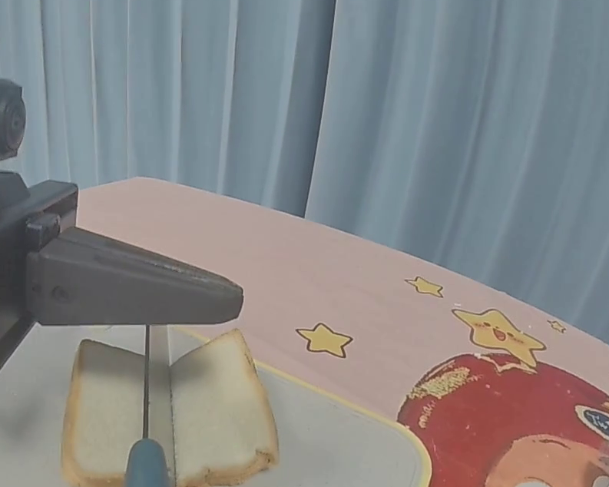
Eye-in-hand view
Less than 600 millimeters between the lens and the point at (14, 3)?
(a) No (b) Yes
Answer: a
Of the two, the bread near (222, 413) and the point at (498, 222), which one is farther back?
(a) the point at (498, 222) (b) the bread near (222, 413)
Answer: a
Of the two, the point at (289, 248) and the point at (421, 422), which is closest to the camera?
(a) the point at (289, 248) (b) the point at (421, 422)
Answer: b
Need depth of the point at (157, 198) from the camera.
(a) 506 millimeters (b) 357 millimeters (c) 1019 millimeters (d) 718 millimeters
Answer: a
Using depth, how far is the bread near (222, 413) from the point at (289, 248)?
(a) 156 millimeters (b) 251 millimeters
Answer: b
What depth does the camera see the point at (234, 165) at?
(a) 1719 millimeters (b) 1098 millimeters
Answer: b
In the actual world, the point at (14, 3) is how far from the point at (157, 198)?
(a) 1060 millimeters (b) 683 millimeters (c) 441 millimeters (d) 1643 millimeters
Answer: d
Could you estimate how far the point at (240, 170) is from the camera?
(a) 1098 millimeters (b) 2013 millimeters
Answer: a
